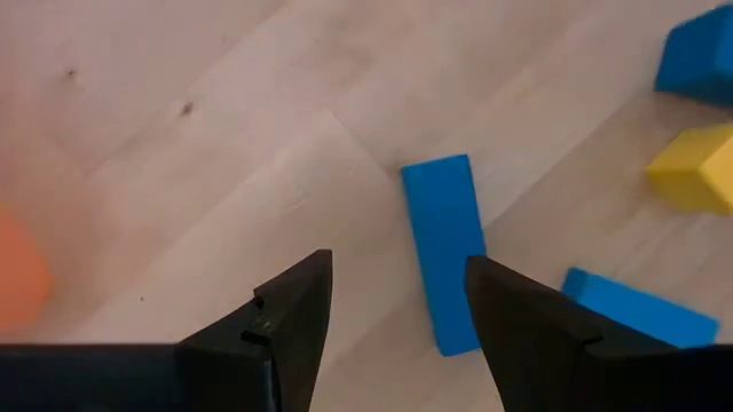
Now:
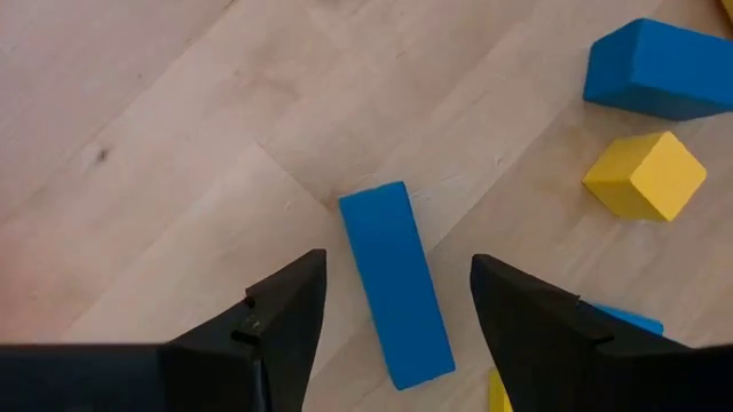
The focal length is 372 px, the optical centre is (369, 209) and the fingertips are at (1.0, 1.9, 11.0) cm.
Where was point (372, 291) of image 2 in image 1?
[429, 257]
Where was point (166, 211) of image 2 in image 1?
[239, 168]
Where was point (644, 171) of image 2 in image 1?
[716, 160]
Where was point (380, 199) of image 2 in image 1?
[442, 171]
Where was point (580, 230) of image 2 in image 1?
[638, 219]
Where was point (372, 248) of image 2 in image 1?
[432, 217]
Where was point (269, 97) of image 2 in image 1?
[345, 66]
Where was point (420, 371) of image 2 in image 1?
[468, 339]
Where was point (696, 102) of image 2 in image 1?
out of view
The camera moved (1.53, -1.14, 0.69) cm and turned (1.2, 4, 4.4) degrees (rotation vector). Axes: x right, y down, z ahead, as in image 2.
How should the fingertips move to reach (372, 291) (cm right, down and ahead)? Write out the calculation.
In image 1: (429, 257)
Lens distortion: small
Corrected for the turn = (429, 257) rotated by (-1.2, -4, -4.4) degrees = (407, 261)
Shift in x = 407 - 372 = 35 px
Pixels from centre = 407 - 369 = 38 px
Depth = (focal length * move right - pixels from centre * move ahead) / shift = (372 * 1.53 - 38 * 0.69) / 35 = (569.16 - 26.22) / 35 = 542.94 / 35 = 15.5 cm
Right of the camera = (x - centre x) * depth / focal length = (372 - 369) * 15.5 / 372 = 0.1 cm
Down from the camera = (y - centre y) * depth / focal length = (291 - 209) * 15.5 / 372 = 3.4 cm
From the fingertips = (right, down, depth) - fingertips = (0.1, 3.4, 15.5) - (1.0, 1.9, 11.0) = (-0.9, 1.5, 4.5) cm
Would the fingertips close on that exact spot? no
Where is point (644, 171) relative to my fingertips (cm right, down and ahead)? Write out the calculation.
In image 1: (716, 160)
Lens distortion: small
Corrected for the turn = (716, 160) rotated by (-1.2, -4, -4.4) degrees = (665, 147)
Shift in y = 147 - 171 = -24 px
Pixels from centre = 147 - 209 = -62 px
Depth = (focal length * move down - pixels from centre * move ahead) / shift = (372 * (-1.14) - (-62) * 0.69) / (-24) = (-424.08 - (-42.78)) / (-24) = -381.3 / (-24) = 15.9 cm
Right of the camera ~ 11.9 cm
Down from the camera ~ -1.7 cm
From the fingertips = (right, down, depth) - fingertips = (11.9, -1.7, 15.9) - (1.0, 1.9, 11.0) = (10.9, -3.6, 4.9) cm
Would the fingertips close on that exact spot? no
